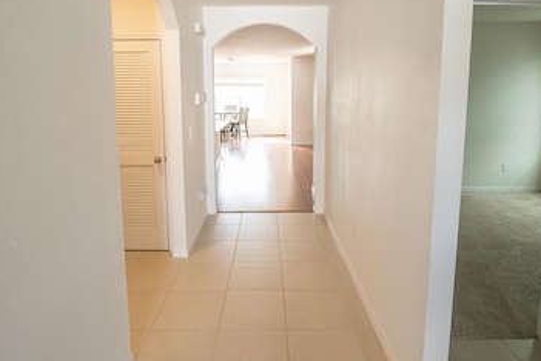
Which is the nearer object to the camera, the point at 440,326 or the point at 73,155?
the point at 73,155

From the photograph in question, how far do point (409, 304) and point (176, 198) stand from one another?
6.92ft

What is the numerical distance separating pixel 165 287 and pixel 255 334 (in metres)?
0.90

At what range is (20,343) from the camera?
3.58 ft

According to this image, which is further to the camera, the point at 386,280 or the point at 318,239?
the point at 318,239

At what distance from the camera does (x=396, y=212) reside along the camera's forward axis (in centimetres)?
188

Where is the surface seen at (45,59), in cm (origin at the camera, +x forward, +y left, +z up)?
(108, 77, 42)

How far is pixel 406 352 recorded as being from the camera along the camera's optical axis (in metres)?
1.89

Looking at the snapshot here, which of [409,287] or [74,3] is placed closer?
[74,3]

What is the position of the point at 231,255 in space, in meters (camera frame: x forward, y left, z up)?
(3.34, 0.38, -0.66)

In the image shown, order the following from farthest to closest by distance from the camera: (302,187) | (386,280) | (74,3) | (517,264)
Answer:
(302,187) > (517,264) > (386,280) > (74,3)

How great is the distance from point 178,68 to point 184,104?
33 cm

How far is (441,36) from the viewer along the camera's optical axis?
50.5 inches

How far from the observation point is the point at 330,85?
149 inches

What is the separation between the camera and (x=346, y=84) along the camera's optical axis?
2.94m

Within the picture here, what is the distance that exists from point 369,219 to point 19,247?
1.98 meters

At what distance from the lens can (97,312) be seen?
1595 millimetres

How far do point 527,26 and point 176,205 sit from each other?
5.57 m

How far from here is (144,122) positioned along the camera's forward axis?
9.84ft

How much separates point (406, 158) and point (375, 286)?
3.32ft

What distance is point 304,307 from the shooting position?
8.45 ft

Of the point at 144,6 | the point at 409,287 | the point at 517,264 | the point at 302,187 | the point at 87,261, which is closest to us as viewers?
the point at 87,261

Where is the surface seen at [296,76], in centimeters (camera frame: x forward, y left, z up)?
(944, -73, 311)
